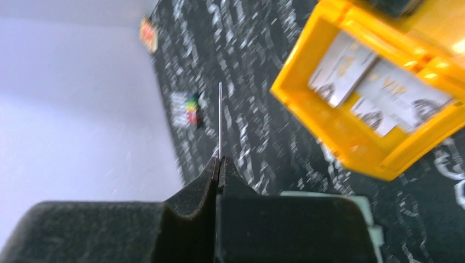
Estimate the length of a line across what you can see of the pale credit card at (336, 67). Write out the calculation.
Physical size ≈ 5.6 cm
Edge pixels: (323, 57), (357, 82)
Size in pixels = √((357 - 323)² + (82 - 57)²) = 42 px
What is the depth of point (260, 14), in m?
0.418
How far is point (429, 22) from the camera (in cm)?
24.4
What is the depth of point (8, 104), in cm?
62.7
